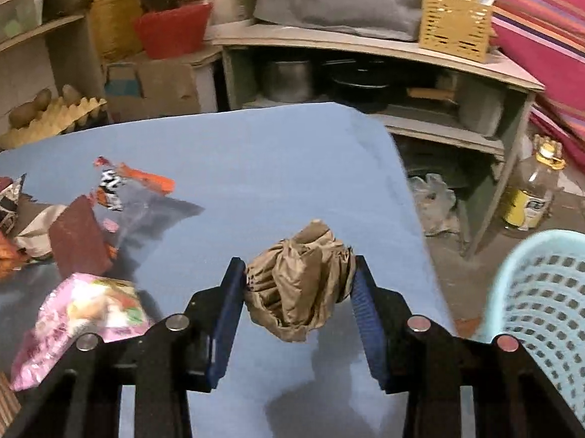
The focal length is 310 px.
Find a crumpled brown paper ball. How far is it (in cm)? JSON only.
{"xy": [299, 286], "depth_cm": 10.8}
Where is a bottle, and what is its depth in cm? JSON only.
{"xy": [532, 191], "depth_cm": 77.1}
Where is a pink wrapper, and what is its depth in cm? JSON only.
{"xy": [84, 321], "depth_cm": 14.8}
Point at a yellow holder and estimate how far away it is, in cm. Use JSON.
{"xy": [456, 20], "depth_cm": 50.4}
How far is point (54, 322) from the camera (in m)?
0.14
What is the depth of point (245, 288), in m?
0.11
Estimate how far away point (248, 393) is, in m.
0.15
